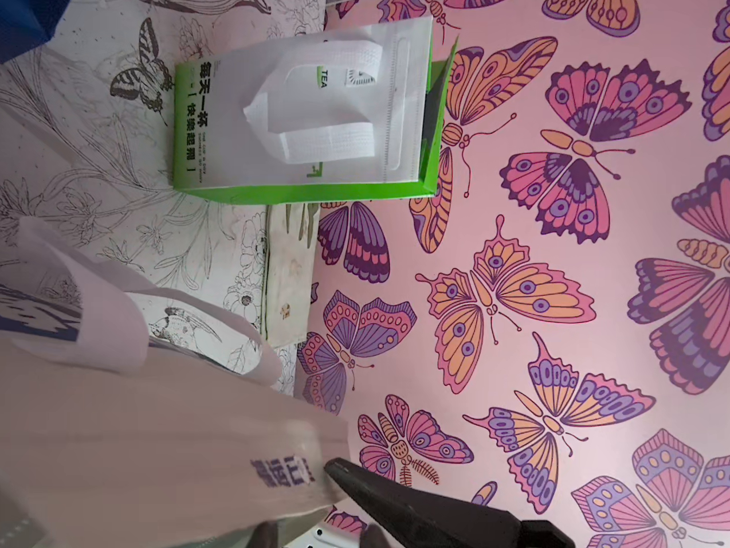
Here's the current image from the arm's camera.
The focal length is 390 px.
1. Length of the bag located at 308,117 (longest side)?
About 27.3 cm
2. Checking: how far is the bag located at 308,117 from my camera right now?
About 33.9 cm
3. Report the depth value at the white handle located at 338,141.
About 31.3 cm
